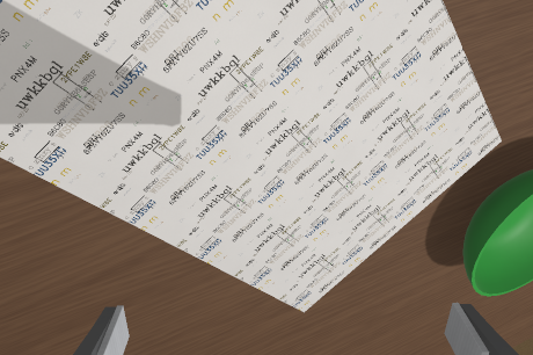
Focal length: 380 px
Sideways adjustment for the bowl near column 516, row 239?
About 0.242 m to the right.
Sideways adjustment for the sheet of paper near column 230, row 85?
About 0.023 m to the left.
Sideways adjustment for point column 450, row 285?
About 0.190 m to the right.
Sideways adjustment for point column 48, row 60?
About 0.096 m to the left.
How much more must the gripper move forward for its fingers to be level with the bowl near column 516, row 239?
Roughly 0.204 m.
